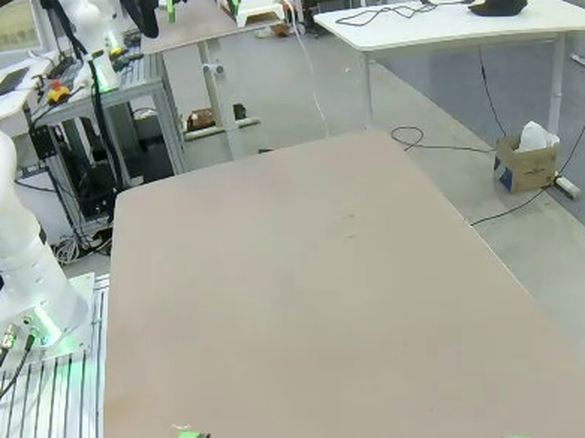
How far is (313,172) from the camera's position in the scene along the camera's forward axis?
3.530 feet

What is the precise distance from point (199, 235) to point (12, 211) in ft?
1.106

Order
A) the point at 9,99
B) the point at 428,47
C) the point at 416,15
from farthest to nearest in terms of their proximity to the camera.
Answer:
the point at 9,99 > the point at 416,15 > the point at 428,47

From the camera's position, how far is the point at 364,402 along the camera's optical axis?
23.77 inches

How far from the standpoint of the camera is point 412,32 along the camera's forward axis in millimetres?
1858

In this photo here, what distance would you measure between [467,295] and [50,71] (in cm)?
276.0

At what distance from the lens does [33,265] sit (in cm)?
90.9

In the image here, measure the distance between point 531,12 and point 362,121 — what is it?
151.4cm

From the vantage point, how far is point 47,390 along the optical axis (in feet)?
2.880

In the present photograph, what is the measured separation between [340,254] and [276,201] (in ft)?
0.705

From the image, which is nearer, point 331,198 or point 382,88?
point 331,198

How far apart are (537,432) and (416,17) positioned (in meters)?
1.854

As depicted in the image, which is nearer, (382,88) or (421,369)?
(421,369)

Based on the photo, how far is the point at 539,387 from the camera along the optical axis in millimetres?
572

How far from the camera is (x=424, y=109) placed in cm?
343.9

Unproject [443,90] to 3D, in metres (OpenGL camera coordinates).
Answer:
(1.077, 0.948, -3.700)

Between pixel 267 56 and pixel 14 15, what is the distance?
2593 mm

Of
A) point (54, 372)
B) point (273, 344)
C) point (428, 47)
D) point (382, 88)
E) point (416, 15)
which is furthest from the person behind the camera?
point (382, 88)

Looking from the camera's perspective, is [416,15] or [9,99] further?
[9,99]

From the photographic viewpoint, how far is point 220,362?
0.694 meters

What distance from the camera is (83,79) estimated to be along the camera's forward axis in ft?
7.697

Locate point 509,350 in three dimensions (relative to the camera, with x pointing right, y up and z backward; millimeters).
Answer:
(276, -164, -627)

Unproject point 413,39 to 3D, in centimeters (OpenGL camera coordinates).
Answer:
(41.5, 63.7, -177.8)
